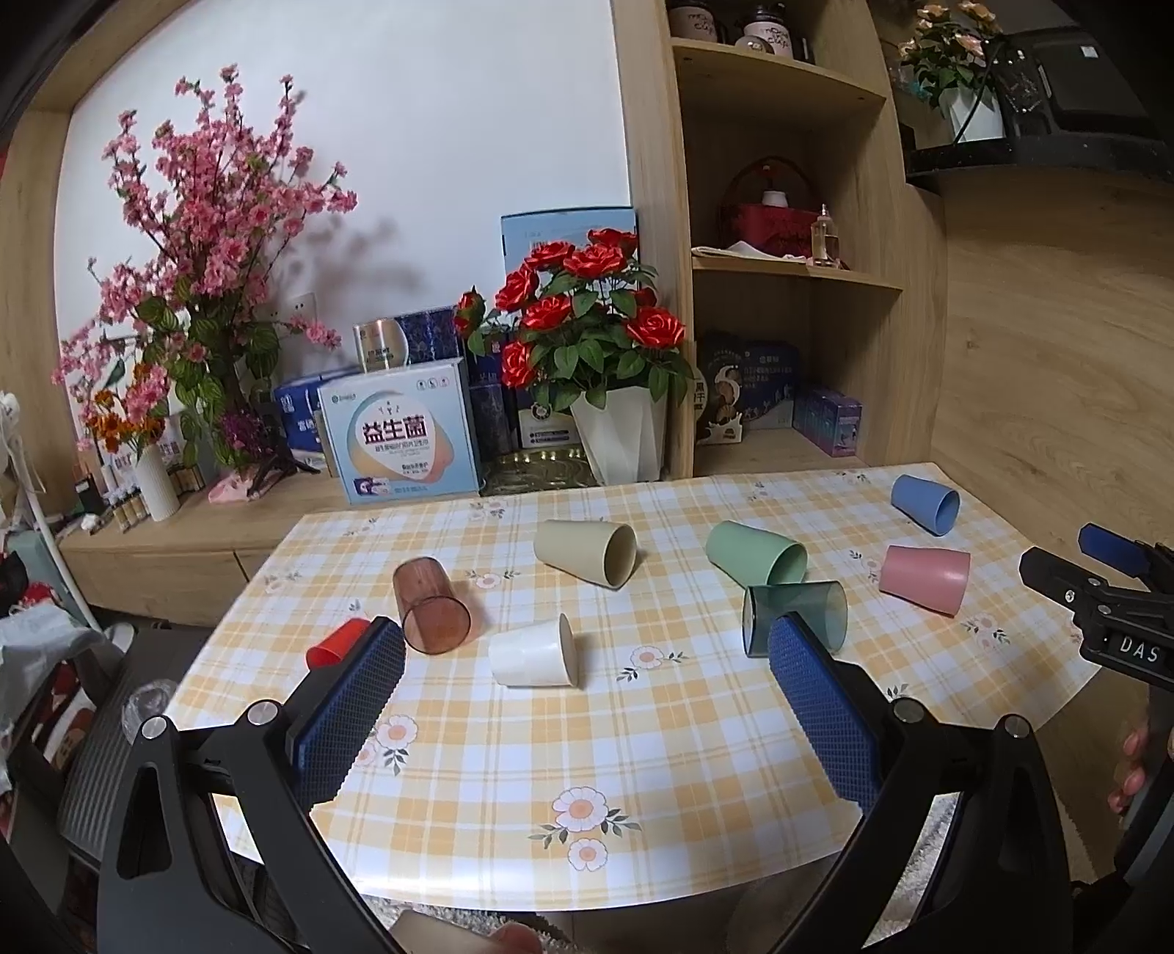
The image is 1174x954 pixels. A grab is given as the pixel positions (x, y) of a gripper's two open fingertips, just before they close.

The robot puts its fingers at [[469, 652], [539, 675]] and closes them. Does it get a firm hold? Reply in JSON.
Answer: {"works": false, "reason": "finger_hits_object"}

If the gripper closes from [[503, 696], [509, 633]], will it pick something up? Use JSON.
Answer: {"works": true}

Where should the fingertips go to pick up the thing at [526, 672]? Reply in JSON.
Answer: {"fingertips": [[477, 661], [580, 655]]}

